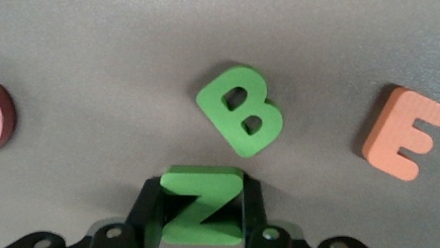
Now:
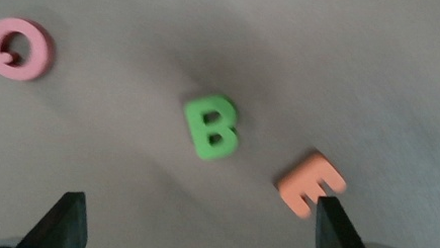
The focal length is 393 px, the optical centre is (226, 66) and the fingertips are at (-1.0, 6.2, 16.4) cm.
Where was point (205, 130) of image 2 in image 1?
[234, 118]
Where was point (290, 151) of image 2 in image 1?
[360, 102]
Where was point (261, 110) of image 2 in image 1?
[296, 63]
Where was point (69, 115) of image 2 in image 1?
[62, 173]
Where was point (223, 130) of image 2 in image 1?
[256, 107]
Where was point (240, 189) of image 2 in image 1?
[313, 178]
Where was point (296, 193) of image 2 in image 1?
[391, 151]
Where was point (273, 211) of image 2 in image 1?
[369, 187]
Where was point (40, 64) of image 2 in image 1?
[0, 123]
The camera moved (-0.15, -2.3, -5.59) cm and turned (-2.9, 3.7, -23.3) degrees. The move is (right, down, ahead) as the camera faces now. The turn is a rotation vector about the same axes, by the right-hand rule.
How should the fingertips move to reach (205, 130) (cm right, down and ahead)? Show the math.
In image 1: (234, 118)
Lens distortion: small
With the camera's turn undone = (234, 118) rotated by (2.9, -3.7, 23.3) degrees = (192, 92)
Shift in y = 92 - 130 = -38 px
Pixels from centre = 92 - 66 = 26 px
Depth = (focal length * move down - pixels from centre * move ahead) / shift = (393 * (-2.3) - 26 * (-5.59)) / (-38) = (-903.9 - (-145.34)) / (-38) = -758.56 / (-38) = 20.0 cm
Right of the camera = (x - centre x) * depth / focal length = (205 - 226) * 20.0 / 393 = -1.1 cm
Down from the camera = (y - centre y) * depth / focal length = (130 - 66) * 20.0 / 393 = 3.3 cm
From the fingertips = (right, down, depth) - fingertips = (-1.1, 3.3, 20.0) - (-1.0, 6.2, 16.4) = (-0.1, -2.9, 3.6) cm
Would closing now pinch that exact spot? no
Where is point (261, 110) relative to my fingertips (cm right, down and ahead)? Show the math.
In image 1: (296, 63)
Lens distortion: small
With the camera's turn undone = (296, 63) rotated by (2.9, -3.7, 23.3) degrees = (270, 66)
Shift in y = 66 - 110 = -44 px
Pixels from centre = 66 - 66 = 0 px
Depth = (focal length * move down - pixels from centre * move ahead) / shift = (393 * (-2.3) - 0 * (-5.59)) / (-44) = (-903.9 - 0) / (-44) = -903.9 / (-44) = 20.5 cm
Right of the camera = (x - centre x) * depth / focal length = (261 - 226) * 20.5 / 393 = 1.8 cm
Down from the camera = (y - centre y) * depth / focal length = (110 - 66) * 20.5 / 393 = 2.3 cm
From the fingertips = (right, down, depth) - fingertips = (1.8, 2.3, 20.5) - (-1.0, 6.2, 16.4) = (2.8, -3.9, 4.1) cm
Would closing now pinch that exact spot? no
